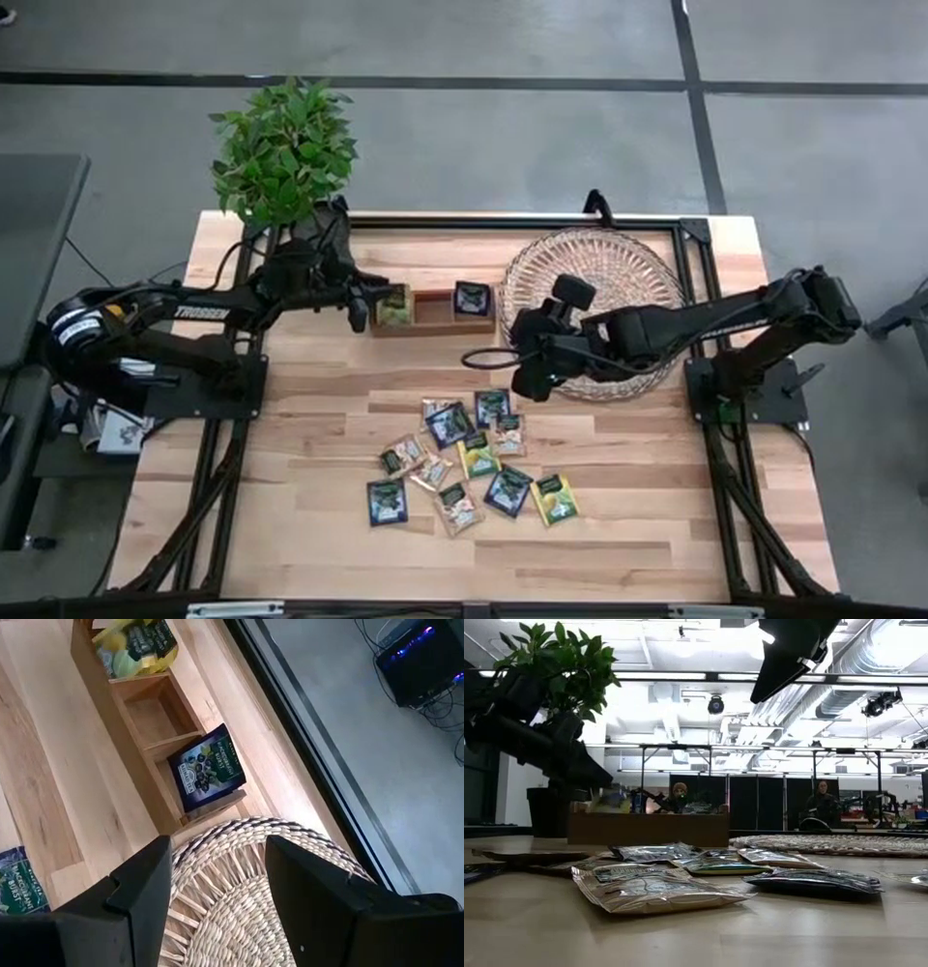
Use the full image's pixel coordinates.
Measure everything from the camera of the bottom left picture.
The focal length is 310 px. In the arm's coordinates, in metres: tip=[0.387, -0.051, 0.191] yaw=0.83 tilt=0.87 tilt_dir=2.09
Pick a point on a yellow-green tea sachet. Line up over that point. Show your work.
Yellow-green tea sachet: at (133, 644)
Where the gripper would land: (129, 906)
Gap right in the picture ≈ -0.031 m
Gap up in the picture ≈ 0.260 m
Picture right, in the arm's axes = (cos(yaw), sin(yaw)) = (cos(0.83), sin(0.83)) = (0.675, 0.738)
Picture up, in the arm's axes = (-sin(yaw), cos(yaw)) = (-0.738, 0.675)
Move = gap right · picture right + gap up · picture up = -0.031 · (0.675, 0.738) + 0.260 · (-0.738, 0.675) = (-0.213, 0.153) m
Goal = tip + move = (0.387, -0.051) + (-0.213, 0.153) = (0.174, 0.102) m
Distance to move = √((-0.213)² + 0.153²) = 0.262 m
Lined up before moving (within 0.02 m)? 0.262 ≥ 0.02, so no
